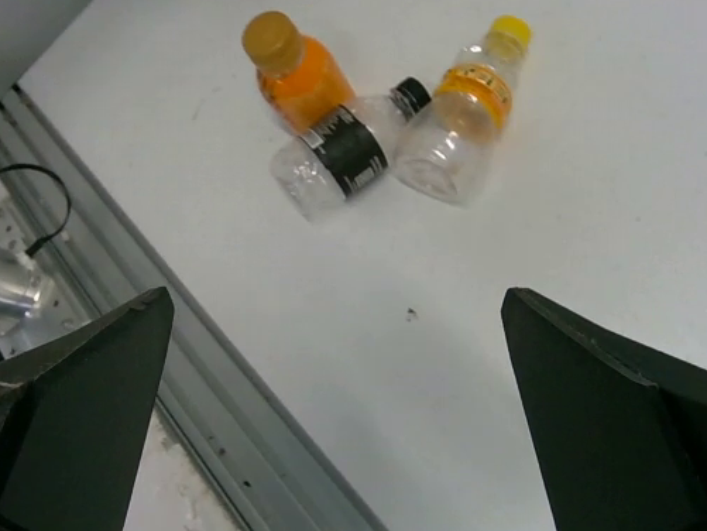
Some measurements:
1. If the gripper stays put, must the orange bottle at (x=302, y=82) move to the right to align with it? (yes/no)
yes
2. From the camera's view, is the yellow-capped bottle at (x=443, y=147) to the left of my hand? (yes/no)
no
